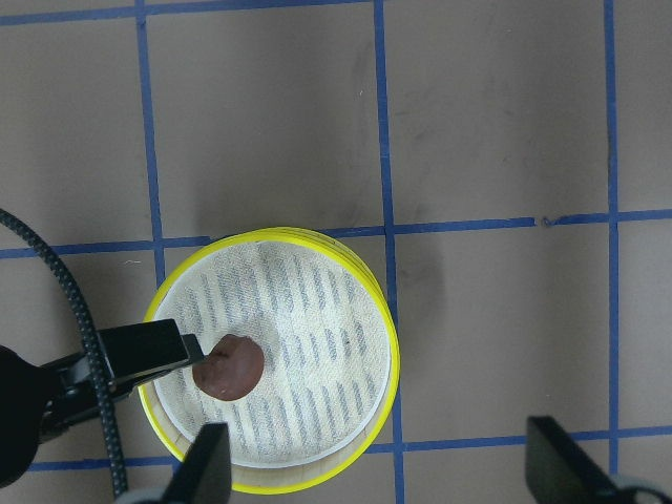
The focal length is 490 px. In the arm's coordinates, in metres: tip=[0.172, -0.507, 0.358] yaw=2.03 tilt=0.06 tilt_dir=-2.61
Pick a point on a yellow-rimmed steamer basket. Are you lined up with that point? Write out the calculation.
Yellow-rimmed steamer basket: pixel (288, 288)
Where the gripper would land: (354, 308)
Gap right in the picture ~ -0.060 m
Gap up in the picture ~ 0.019 m
Picture right, in the arm's axes = (cos(yaw), sin(yaw)) = (cos(2.03), sin(2.03)) = (-0.443, 0.896)
Picture up, in the arm's axes = (-sin(yaw), cos(yaw)) = (-0.896, -0.443)
Move = gap right * picture right + gap up * picture up = -0.060 * (-0.443, 0.896) + 0.019 * (-0.896, -0.443) = (0.010, -0.062) m
New position = tip + move = (0.172, -0.507) + (0.010, -0.062) = (0.182, -0.569) m
Distance to move = sqrt(0.010**2 + (-0.062)**2) = 0.063 m
Lined up (within 0.02 m)? 0.063 >= 0.02, so no
